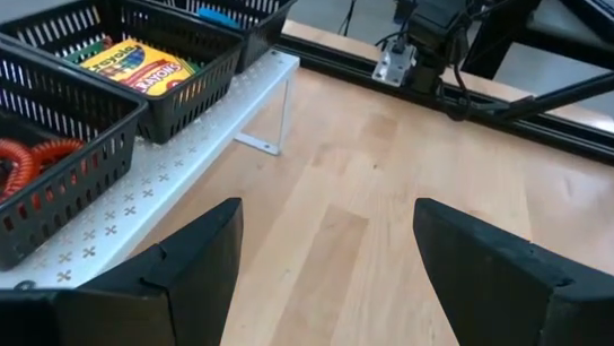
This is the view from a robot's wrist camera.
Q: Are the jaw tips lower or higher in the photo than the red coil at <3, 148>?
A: lower
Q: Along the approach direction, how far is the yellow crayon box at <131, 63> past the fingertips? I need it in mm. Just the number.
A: 203
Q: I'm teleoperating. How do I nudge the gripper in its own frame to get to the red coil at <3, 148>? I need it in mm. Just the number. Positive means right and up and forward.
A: (-187, -21, 108)
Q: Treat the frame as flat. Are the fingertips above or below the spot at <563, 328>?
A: above
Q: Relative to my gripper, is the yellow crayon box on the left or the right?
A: left
